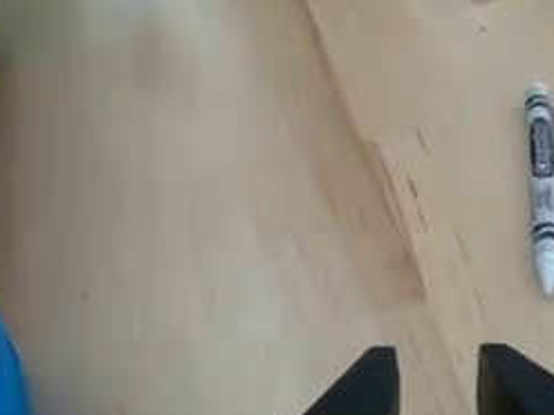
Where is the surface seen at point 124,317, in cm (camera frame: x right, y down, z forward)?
(-4.6, 3.4, 22.9)

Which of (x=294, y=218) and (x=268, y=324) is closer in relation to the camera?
(x=268, y=324)

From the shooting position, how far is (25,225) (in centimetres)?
26.1

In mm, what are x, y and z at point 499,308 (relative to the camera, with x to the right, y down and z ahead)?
(67, 30, 211)

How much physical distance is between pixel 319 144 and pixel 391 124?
0.092 ft

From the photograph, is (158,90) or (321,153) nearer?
(321,153)

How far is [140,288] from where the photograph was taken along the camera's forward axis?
0.236m

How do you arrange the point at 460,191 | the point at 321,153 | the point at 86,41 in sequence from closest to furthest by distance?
the point at 460,191, the point at 321,153, the point at 86,41

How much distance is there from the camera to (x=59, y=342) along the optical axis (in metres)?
0.227

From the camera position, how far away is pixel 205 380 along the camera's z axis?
211 mm

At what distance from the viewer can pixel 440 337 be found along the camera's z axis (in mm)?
208

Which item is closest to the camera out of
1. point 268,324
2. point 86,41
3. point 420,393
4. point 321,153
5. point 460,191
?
point 420,393

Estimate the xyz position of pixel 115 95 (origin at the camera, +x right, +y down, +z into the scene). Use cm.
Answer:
(-6.2, -4.4, 30.1)

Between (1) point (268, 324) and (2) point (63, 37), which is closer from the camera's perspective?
(1) point (268, 324)

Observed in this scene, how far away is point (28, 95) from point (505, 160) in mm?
189

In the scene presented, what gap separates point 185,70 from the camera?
30.5cm

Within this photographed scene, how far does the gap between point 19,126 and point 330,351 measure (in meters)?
0.159

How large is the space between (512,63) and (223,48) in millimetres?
119

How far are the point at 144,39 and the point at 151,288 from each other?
13.2cm

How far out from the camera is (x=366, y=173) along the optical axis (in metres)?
0.255

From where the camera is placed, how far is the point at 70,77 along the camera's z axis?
0.312 metres

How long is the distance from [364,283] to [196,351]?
0.054m

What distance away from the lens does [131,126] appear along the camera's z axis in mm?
287
